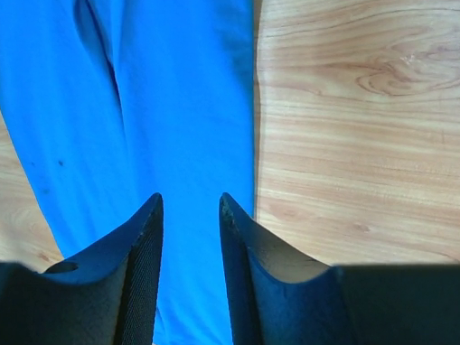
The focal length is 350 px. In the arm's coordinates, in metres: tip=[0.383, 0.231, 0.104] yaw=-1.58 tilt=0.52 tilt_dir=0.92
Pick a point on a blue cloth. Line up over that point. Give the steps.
Blue cloth: pixel (112, 43)
Spot straight below the gripper: (246, 124)
Error right in the image ≈ -0.081 m
Error up in the image ≈ 0.041 m
Image right, in the arm's axes = (cos(yaw), sin(yaw)) = (cos(-1.58), sin(-1.58)) = (-0.009, -1.000)
Image up, in the arm's axes = (-sin(yaw), cos(yaw)) = (1.000, -0.009)
Move = error right · image right + error up · image up = -0.081 · (-0.009, -1.000) + 0.041 · (1.000, -0.009) = (0.042, 0.081) m
Goal = tip + move = (0.383, 0.231) + (0.042, 0.081) = (0.425, 0.312) m
Distance to move = √(0.042² + 0.081²) = 0.091 m
Lined up before moving (within 0.02 m)? 0.091 ≥ 0.02, so no
